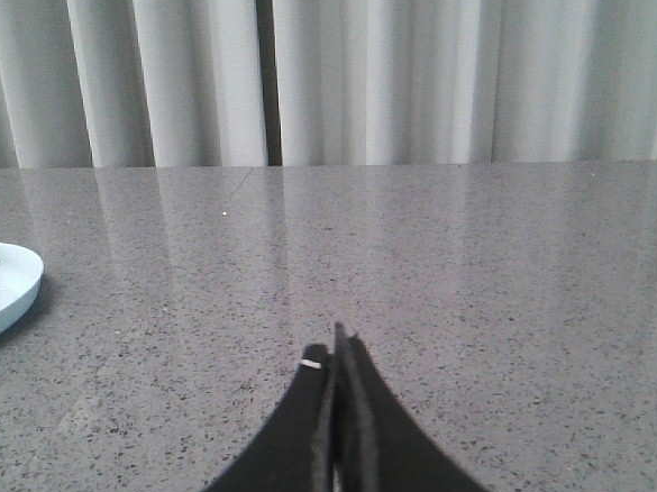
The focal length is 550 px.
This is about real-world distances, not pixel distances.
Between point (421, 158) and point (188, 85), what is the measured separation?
325 millimetres

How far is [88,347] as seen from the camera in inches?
12.88

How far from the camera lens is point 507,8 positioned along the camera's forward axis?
66.8 centimetres

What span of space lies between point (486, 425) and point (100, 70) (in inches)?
26.01

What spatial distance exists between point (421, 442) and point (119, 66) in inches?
29.60

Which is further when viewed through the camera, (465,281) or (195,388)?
(465,281)

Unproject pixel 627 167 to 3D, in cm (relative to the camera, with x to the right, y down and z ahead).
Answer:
(37.0, -9.7, 69.1)

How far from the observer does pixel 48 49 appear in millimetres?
714

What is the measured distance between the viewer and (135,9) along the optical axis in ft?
2.226

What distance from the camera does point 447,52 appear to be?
2.224 feet

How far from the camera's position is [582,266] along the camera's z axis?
41.4 cm

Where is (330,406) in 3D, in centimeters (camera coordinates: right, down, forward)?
(0.0, 2.5, 8.8)

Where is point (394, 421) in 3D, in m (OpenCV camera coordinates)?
(0.010, 0.026, 0.082)

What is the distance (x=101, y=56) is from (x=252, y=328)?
1.731 ft

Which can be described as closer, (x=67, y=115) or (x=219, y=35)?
(x=219, y=35)

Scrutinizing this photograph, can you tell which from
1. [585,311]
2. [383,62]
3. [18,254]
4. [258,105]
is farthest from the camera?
[258,105]

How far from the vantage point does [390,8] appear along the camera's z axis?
2.127 feet

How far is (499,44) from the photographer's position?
681 mm

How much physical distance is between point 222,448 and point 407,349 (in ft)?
0.386

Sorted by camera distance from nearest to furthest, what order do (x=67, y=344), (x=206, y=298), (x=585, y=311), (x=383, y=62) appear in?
(x=67, y=344), (x=585, y=311), (x=206, y=298), (x=383, y=62)

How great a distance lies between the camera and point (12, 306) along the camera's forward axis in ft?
1.106

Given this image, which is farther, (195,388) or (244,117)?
(244,117)

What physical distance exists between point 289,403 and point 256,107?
668 millimetres
